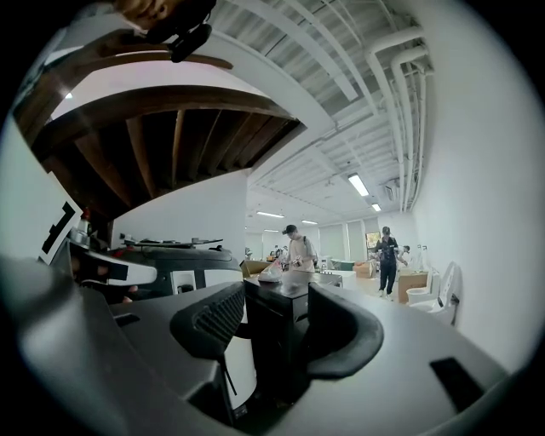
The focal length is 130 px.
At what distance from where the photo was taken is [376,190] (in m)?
3.35

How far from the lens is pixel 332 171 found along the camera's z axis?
2292mm

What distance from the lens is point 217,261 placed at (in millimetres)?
503

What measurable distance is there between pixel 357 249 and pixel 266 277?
5.37 metres

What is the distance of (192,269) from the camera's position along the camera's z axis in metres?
0.39

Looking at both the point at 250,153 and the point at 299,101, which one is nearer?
the point at 299,101

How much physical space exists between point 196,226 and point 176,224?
0.883 ft

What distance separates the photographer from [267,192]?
3500mm

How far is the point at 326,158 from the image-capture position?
215.4cm

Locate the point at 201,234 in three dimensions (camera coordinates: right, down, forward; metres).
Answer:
(-1.054, 0.226, 1.700)

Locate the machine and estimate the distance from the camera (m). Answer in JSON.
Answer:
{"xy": [171, 256], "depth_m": 0.366}

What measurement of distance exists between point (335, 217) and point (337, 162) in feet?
11.51

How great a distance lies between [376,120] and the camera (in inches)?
49.31

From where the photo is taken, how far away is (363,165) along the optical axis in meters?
2.06

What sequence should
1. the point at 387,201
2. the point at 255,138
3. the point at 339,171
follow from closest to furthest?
1. the point at 255,138
2. the point at 339,171
3. the point at 387,201

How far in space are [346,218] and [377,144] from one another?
3.87 meters

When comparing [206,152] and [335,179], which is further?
[335,179]

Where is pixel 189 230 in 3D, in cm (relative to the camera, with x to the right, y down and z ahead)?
(-117.8, 15.8, 159.0)
